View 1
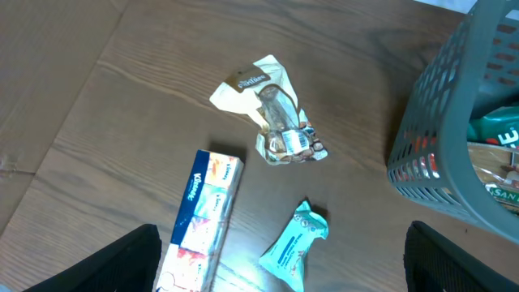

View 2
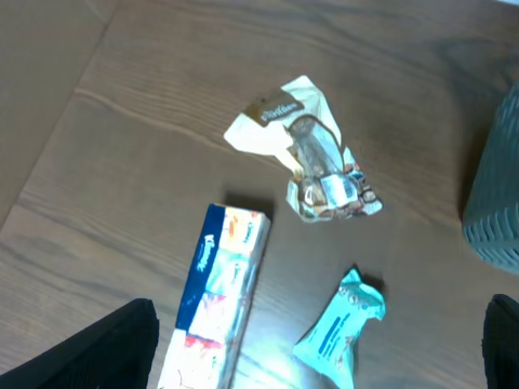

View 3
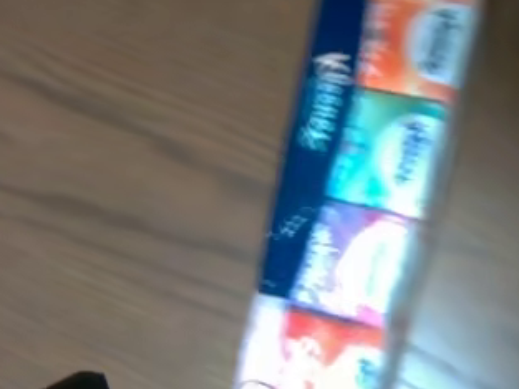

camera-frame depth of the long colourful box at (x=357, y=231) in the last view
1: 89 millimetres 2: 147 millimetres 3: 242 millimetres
3

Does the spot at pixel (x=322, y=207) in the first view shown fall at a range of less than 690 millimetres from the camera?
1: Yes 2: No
1

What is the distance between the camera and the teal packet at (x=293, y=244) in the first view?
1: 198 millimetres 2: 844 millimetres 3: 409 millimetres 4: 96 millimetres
3

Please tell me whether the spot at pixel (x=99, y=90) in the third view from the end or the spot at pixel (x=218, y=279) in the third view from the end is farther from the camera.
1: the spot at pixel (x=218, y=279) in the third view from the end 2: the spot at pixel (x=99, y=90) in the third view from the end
2

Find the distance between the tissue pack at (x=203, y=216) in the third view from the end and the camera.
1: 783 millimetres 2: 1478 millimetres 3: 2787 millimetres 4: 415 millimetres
4

